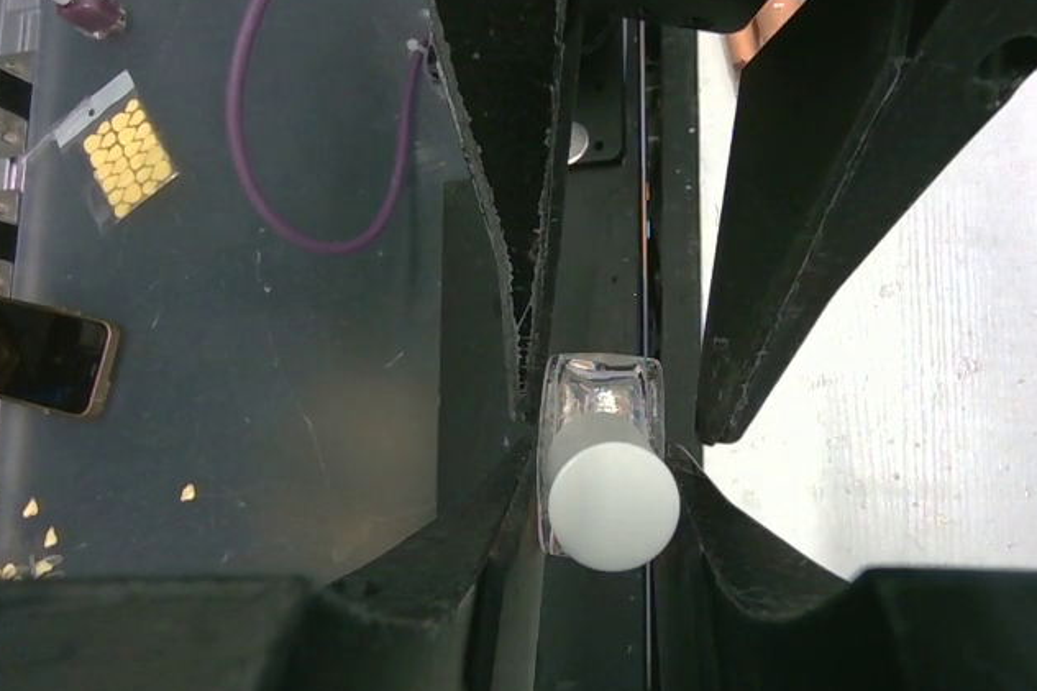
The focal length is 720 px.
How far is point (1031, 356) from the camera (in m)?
0.39
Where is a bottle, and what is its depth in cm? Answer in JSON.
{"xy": [89, 9], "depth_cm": 53.3}
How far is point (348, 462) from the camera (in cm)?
47.0
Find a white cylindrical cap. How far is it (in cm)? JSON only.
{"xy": [611, 503], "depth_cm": 8.2}
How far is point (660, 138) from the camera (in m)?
0.45
